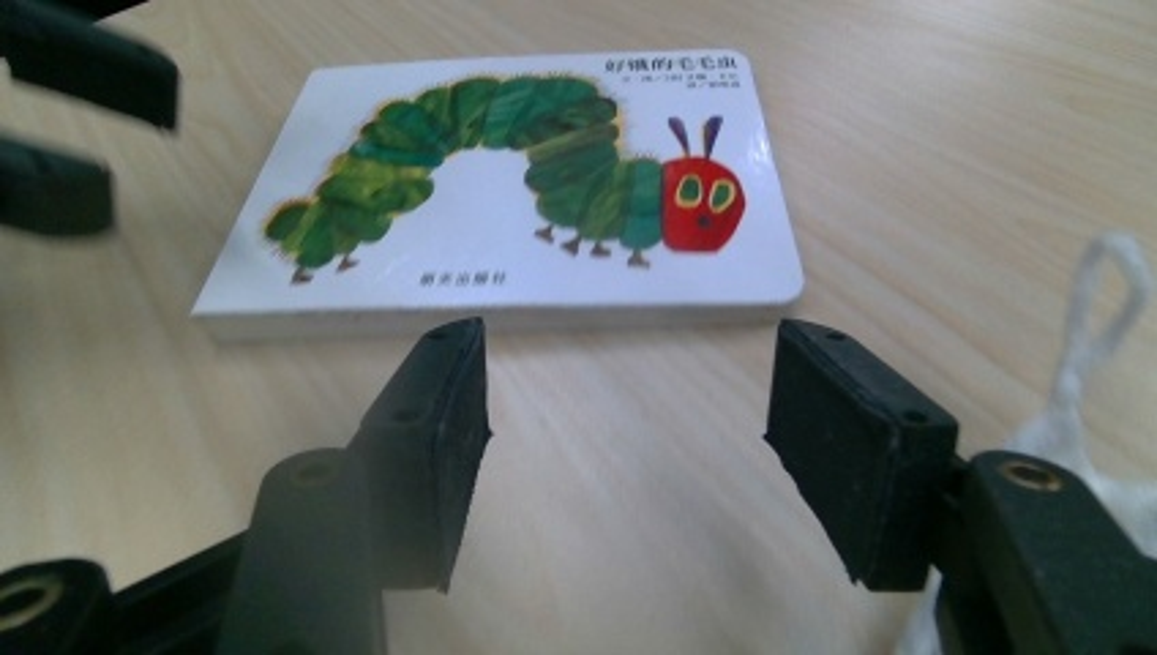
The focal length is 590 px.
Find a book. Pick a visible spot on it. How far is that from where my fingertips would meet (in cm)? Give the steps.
Where the fingertips would meet: at (624, 372), depth ≈ 11.2 cm
Book: at (506, 192), depth ≈ 19.2 cm
Ahead = object depth - fingertip depth = 19.2 - 11.2 = 8.0 cm
Right of the fingertips ≈ -3.2 cm
Down from the fingertips ≈ -5.2 cm
Total distance = sqrt(ahead^2 + right^2 + down^2) = sqrt(8.0^2 + (-3.2)^2 + (-5.2)^2) = 10.1 cm
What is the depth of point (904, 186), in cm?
19.6
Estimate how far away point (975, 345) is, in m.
0.16
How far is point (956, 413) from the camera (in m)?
0.15
